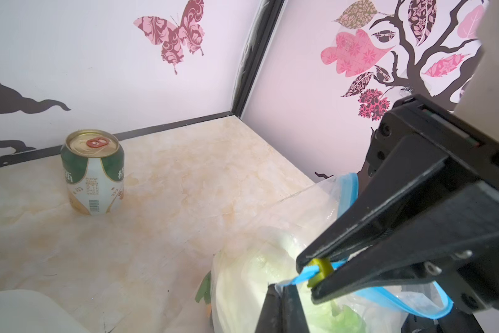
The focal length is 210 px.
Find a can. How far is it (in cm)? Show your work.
Location: (91, 149)
Endpoints: (92, 129), (92, 214)
Size in the image = 214 - 129 = 85 px
Real size ≈ 11.9 cm
Distance = focal length * real size / size in the image = 210 * 11.9 / 85 = 29.4 cm
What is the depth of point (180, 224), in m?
0.380
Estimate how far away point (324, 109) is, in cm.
66.2
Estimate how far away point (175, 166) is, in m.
0.464
